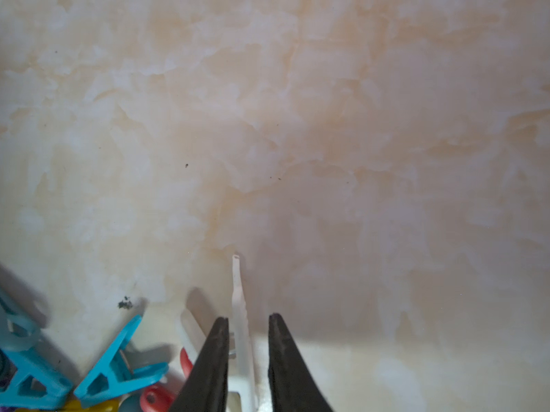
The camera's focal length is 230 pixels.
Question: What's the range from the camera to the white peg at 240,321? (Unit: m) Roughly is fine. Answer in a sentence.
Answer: From where the picture was taken, the white peg at 240,321 is about 0.12 meters away.

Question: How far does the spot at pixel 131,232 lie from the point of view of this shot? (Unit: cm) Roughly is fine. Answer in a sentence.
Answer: Seen from the camera, the spot at pixel 131,232 lies at a depth of 12 centimeters.

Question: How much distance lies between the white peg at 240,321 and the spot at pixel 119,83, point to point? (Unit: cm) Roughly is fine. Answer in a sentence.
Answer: Going straight from the white peg at 240,321 to the spot at pixel 119,83 covers 15 centimeters.

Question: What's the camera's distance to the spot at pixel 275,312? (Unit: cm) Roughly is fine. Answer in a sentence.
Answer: The distance from the camera to the spot at pixel 275,312 is 12 centimeters.

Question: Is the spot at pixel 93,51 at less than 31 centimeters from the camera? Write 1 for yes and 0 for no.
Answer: 1

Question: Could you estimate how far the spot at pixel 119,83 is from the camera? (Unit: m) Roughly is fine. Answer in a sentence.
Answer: From the lens, the spot at pixel 119,83 is about 0.13 meters away.

